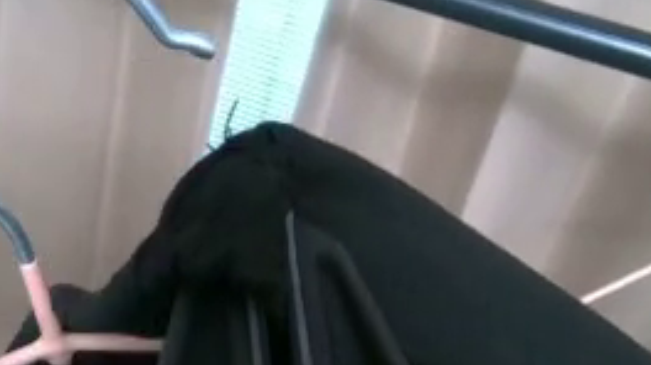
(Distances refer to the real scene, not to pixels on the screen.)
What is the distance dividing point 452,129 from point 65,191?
42.7cm

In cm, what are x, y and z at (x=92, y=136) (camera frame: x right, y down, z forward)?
(-25.1, -5.0, 83.4)

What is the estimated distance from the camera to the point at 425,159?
750 mm

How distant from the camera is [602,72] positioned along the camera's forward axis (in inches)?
27.08

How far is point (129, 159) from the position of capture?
833 mm

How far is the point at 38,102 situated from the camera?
0.83 metres

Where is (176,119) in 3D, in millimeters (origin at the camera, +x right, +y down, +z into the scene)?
(-152, -63, 800)

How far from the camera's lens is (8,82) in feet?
2.70

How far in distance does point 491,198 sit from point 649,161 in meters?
0.13

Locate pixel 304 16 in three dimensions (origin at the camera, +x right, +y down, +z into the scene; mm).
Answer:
(-22, -147, 737)

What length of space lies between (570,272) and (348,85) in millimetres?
261

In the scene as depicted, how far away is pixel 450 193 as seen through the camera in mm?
751

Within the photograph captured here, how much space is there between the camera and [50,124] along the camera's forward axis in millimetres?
835

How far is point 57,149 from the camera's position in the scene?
845 millimetres

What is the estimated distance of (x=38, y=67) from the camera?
811 millimetres

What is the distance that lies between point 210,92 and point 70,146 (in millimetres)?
179
